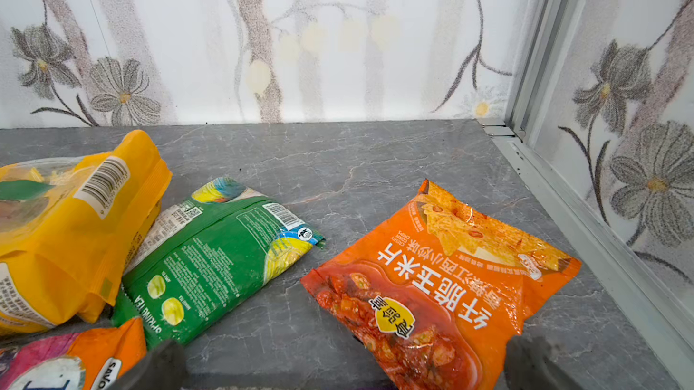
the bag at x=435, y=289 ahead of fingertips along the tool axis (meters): 0.099
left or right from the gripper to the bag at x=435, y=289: right
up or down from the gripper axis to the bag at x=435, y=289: down
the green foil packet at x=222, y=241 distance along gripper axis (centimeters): 13.3
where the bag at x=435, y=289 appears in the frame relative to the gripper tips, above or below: above
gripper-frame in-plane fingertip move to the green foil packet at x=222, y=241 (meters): 0.086 to the left, 0.063 down
